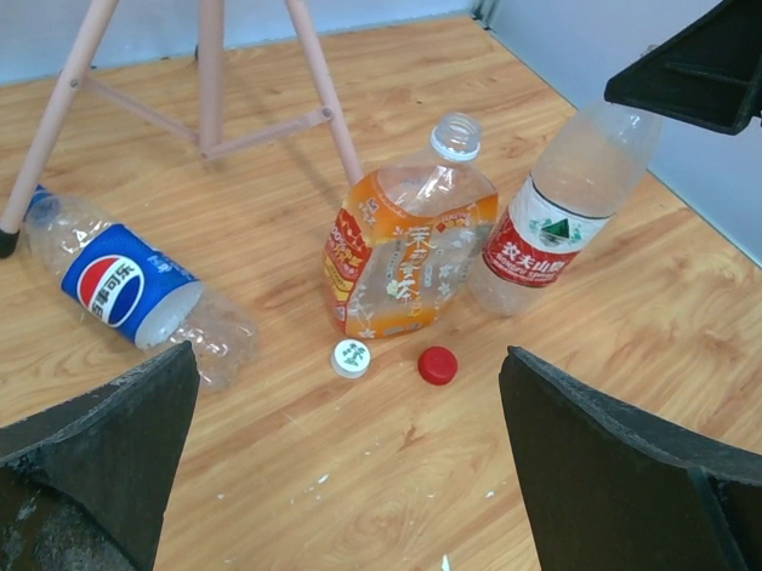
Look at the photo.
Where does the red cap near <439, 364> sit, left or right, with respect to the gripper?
right
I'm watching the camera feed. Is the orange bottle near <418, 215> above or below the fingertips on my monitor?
above
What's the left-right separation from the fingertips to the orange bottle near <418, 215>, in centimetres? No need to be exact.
right by 4 centimetres
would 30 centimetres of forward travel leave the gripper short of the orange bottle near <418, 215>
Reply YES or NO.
NO
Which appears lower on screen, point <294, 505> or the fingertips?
point <294, 505>
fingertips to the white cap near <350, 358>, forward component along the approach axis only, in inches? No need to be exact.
6 inches
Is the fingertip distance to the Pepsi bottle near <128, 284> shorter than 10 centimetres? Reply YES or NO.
NO
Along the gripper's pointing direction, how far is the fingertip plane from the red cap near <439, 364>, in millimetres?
147 millimetres
